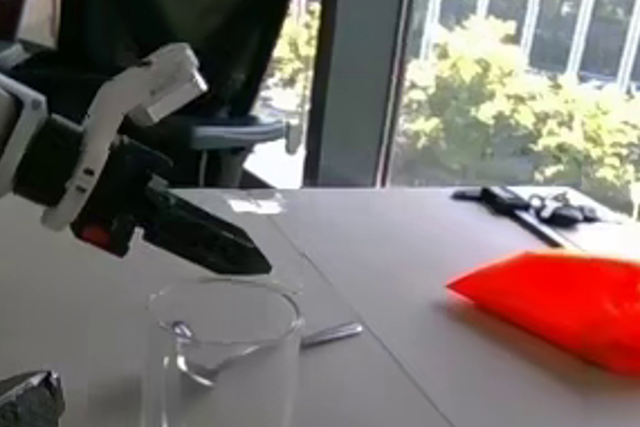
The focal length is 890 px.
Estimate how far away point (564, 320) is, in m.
0.631
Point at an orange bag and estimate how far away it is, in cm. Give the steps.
Location: (629, 318)
Edge pixels: (588, 358), (613, 259)
Size in pixels = √((613 − 588)² + (358 − 259)²) = 102 px
Actual size ≈ 7.5 cm
Distance = focal length × actual size / size in pixels = 890 × 7.5 / 102 = 65.4 cm
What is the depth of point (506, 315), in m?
0.670
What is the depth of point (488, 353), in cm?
62.6
